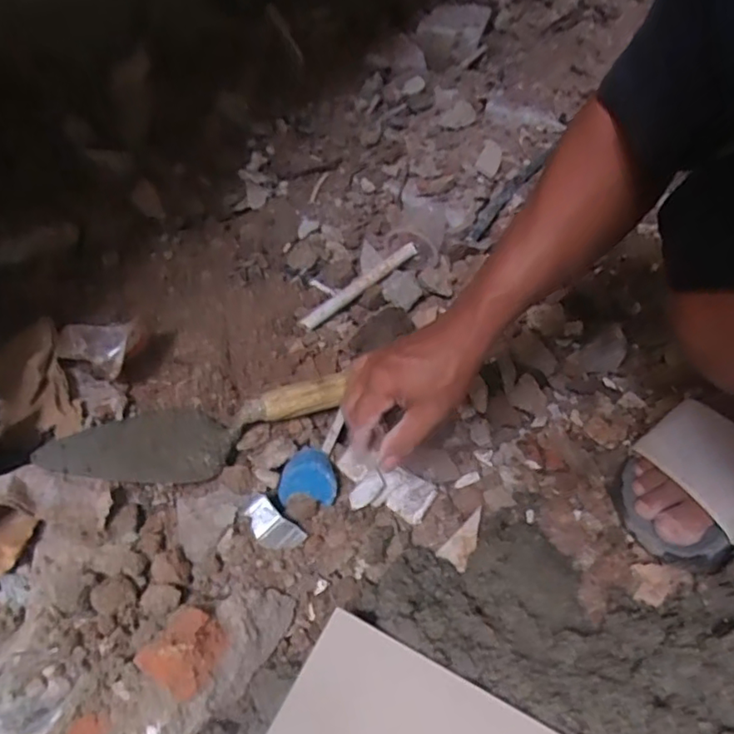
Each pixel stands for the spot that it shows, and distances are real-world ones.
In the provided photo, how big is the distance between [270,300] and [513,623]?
0.443m

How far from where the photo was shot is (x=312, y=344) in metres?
0.651

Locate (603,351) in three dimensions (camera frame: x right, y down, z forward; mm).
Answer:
(266, -17, 637)

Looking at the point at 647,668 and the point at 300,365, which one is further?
the point at 300,365

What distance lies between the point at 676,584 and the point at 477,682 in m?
0.185

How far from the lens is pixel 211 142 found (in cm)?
86.6

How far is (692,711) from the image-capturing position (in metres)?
0.395

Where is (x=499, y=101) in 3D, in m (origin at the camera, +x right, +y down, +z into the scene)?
(0.223, -0.445, 0.954)

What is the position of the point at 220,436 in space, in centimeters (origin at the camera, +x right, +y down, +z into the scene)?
(-14.4, 6.8, 55.7)

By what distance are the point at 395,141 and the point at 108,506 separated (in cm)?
64.7

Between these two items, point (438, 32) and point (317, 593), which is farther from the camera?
point (438, 32)

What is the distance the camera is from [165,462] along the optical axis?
0.517 metres

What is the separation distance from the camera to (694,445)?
1.640 ft

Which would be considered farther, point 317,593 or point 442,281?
point 442,281

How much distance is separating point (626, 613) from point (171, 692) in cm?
33.4

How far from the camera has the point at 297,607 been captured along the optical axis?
0.471 meters

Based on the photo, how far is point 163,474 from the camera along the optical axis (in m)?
0.509

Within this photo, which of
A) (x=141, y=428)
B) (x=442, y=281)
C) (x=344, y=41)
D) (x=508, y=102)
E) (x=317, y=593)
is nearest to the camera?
(x=317, y=593)

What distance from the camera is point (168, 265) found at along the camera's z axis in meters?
0.706

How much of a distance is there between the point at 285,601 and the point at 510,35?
1.099 metres

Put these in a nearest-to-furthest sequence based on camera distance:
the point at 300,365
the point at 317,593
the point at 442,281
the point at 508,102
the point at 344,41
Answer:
1. the point at 317,593
2. the point at 300,365
3. the point at 442,281
4. the point at 508,102
5. the point at 344,41

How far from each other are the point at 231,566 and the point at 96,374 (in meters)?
0.256

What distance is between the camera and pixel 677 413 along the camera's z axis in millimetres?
529
